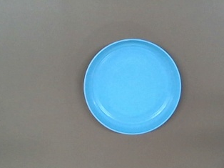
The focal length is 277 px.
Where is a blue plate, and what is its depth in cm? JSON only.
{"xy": [133, 86], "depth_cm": 58.2}
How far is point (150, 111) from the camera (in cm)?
59.4
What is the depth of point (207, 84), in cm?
58.9
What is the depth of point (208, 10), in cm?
55.4
